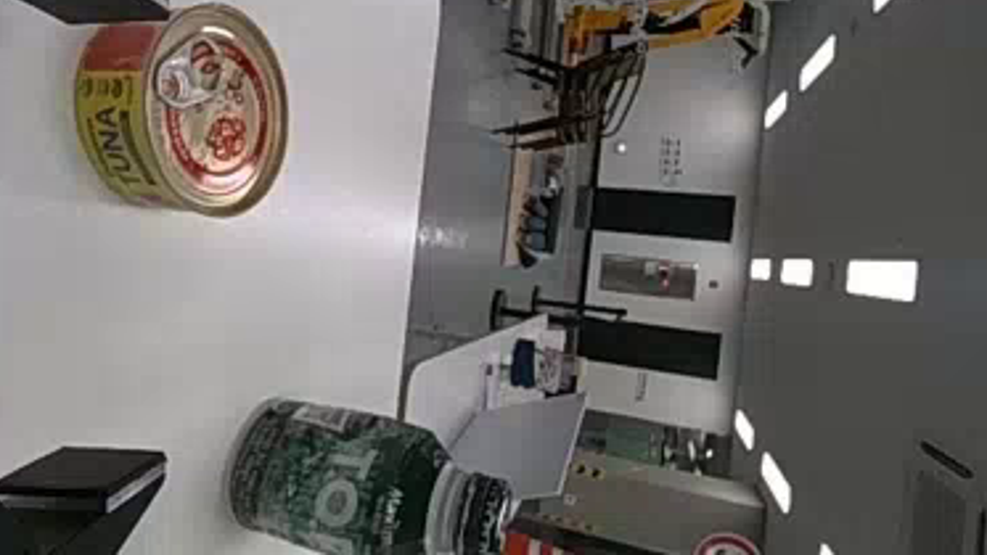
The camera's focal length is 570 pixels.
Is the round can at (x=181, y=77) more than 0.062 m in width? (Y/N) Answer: Y.
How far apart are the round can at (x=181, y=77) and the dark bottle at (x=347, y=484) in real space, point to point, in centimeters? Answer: I'd say 18.3 cm.
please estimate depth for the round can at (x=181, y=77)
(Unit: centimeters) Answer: About 18.9 cm.
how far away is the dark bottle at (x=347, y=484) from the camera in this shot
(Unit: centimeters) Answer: Around 25.6 cm.
